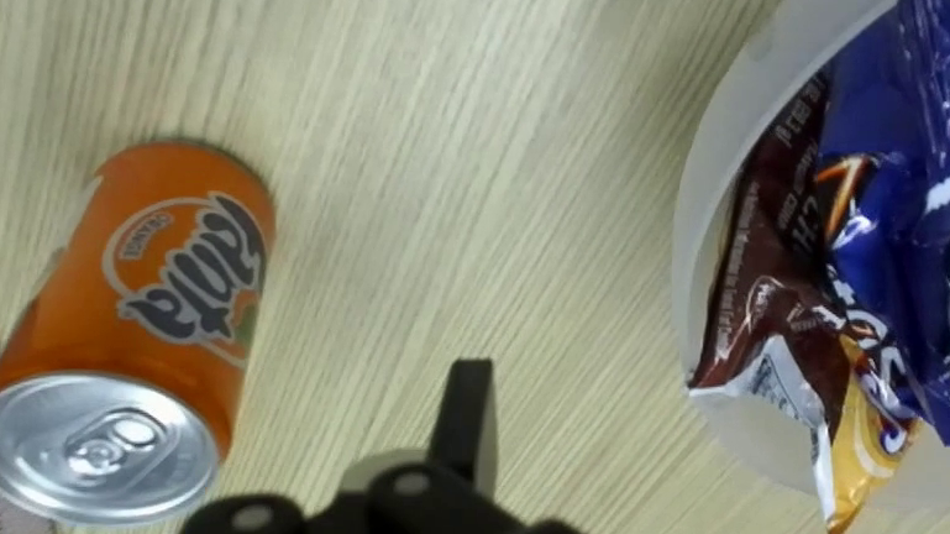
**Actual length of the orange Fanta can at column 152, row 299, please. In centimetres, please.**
11.4

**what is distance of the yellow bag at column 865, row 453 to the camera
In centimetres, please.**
26.4

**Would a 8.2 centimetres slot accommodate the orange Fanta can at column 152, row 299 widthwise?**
yes

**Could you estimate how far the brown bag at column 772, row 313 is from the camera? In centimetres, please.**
24.6

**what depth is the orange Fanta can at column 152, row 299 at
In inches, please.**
8.6

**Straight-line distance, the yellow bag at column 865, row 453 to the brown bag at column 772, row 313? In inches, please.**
2.2

